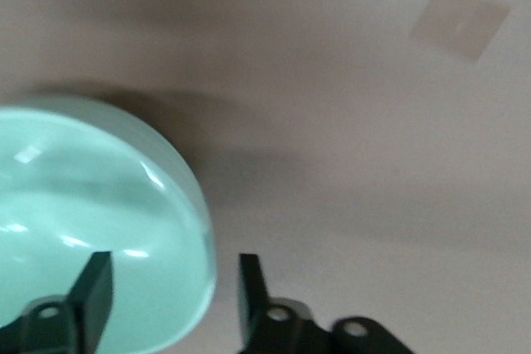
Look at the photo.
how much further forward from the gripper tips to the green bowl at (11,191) about 5.4 cm
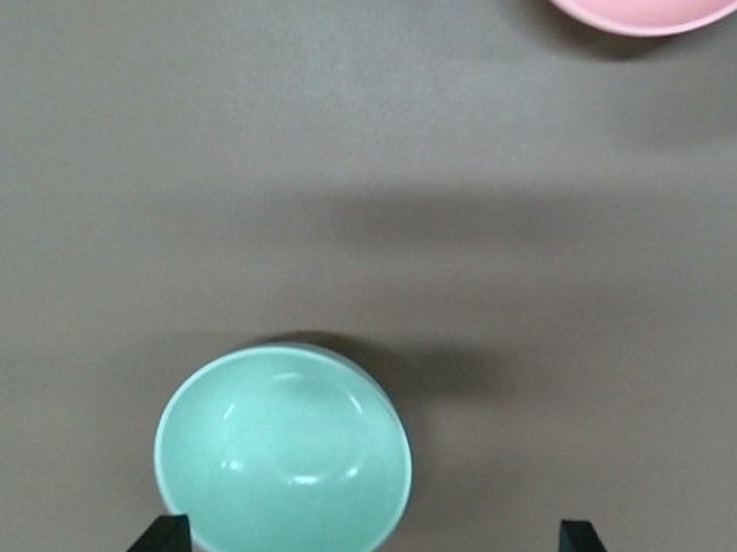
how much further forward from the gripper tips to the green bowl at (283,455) about 20.6 cm
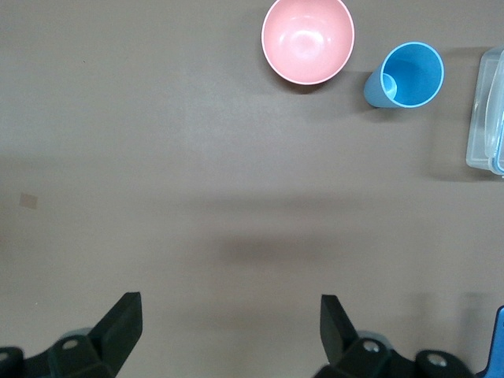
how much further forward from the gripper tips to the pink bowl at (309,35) about 34.5 cm
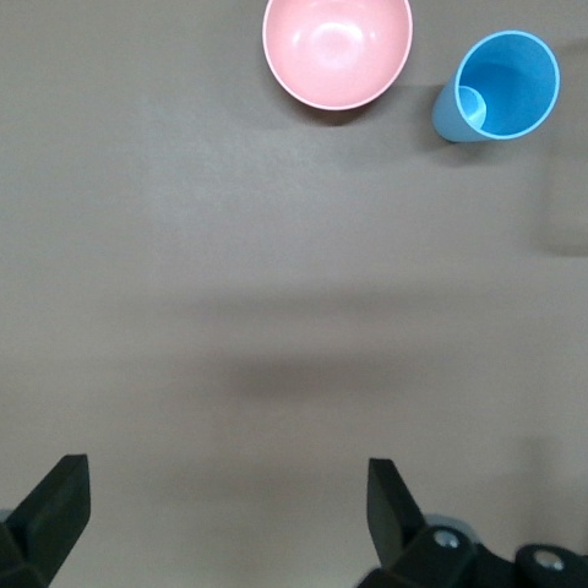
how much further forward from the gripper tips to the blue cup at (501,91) about 30.6 cm
